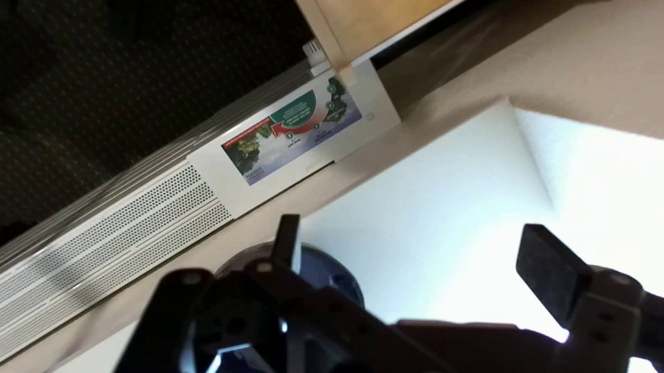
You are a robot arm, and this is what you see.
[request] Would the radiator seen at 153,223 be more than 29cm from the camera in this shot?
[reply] Yes
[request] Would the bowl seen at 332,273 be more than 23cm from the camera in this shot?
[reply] Yes
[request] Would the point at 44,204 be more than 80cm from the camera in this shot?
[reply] Yes
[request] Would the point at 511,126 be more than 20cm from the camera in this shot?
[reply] Yes
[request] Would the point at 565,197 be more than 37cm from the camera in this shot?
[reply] Yes
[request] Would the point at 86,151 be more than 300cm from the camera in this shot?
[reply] No
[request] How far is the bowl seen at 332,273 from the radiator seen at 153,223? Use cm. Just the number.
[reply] 31.8
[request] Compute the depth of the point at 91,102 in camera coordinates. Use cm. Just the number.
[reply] 114.1
